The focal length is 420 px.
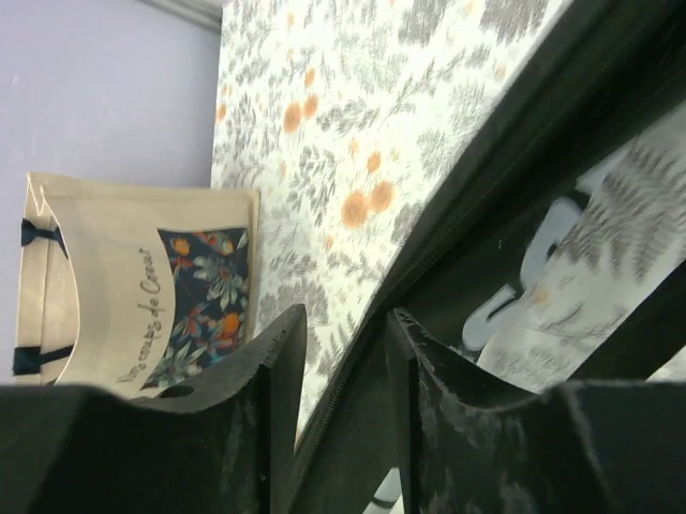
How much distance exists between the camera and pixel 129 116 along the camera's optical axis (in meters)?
0.683

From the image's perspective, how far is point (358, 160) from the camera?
447 mm

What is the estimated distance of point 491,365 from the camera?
323mm

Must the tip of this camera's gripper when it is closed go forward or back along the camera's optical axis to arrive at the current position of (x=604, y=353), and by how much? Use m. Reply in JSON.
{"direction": "forward", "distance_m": 0.117}

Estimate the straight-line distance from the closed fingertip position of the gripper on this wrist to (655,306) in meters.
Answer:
0.210

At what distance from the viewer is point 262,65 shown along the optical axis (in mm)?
611

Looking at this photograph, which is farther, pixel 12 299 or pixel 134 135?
pixel 134 135

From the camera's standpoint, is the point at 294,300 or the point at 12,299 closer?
the point at 294,300

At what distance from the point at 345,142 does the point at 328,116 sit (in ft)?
0.161

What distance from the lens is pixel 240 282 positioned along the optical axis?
566 mm

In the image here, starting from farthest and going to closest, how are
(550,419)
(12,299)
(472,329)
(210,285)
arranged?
(12,299) → (210,285) → (472,329) → (550,419)

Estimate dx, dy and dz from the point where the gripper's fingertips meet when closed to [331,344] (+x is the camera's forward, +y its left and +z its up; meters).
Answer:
(0.317, 0.015, -0.072)

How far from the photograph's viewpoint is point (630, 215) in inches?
10.17

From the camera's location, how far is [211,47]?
2.515 ft

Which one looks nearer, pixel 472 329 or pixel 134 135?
pixel 472 329

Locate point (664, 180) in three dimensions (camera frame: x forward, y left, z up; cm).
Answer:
(24.7, -18.8, 4.8)

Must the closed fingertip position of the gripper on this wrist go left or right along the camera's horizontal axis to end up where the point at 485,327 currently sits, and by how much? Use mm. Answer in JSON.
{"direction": "right", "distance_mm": 71}

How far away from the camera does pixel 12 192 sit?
1.932ft

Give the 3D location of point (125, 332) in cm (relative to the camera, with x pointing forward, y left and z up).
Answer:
(42.9, 22.8, -7.3)

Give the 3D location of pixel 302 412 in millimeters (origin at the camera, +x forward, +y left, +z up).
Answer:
(502, 53, -181)

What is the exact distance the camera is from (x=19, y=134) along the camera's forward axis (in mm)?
591

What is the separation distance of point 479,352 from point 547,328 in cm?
9.6

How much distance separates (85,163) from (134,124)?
102 mm

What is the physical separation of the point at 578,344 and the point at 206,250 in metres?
0.424

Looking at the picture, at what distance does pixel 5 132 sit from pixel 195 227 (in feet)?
1.049

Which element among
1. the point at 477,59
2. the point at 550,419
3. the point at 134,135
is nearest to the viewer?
the point at 550,419

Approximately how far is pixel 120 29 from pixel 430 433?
81.0 cm
